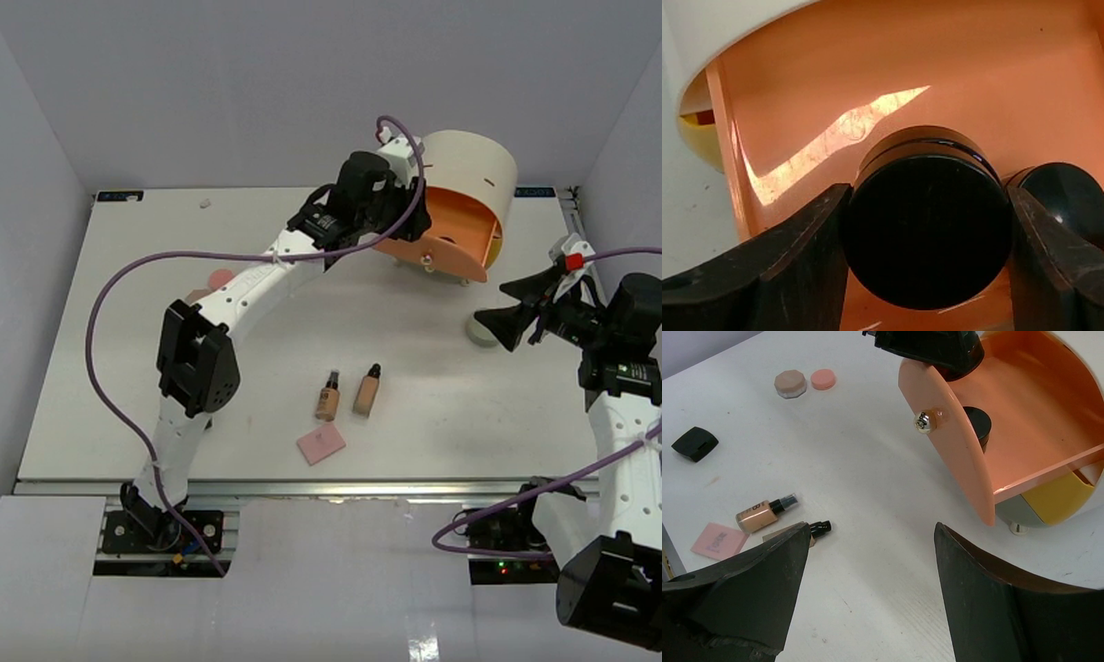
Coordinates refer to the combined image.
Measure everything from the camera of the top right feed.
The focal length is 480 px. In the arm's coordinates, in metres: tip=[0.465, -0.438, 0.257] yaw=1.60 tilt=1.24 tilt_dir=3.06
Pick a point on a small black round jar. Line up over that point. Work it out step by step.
Small black round jar: at (927, 249)
Where the gripper would land: (930, 197)
Gap right in the picture ~ -0.005 m
Gap up in the picture ~ -0.018 m
Picture right, in the arm's axes = (cos(yaw), sin(yaw)) = (cos(1.60), sin(1.60)) = (-0.029, 1.000)
Picture up, in the arm's axes = (-sin(yaw), cos(yaw)) = (-1.000, -0.029)
Move = gap right * picture right + gap up * picture up = -0.005 * (-0.029, 1.000) + (-0.018) * (-1.000, -0.029) = (0.018, -0.004) m
New position = tip + move = (0.465, -0.438) + (0.018, -0.004) = (0.483, -0.442) m
Length of the move = sqrt(0.018**2 + (-0.004)**2) = 0.018 m
Lined up before moving (within 0.02 m)? 0.018 < 0.02, so yes
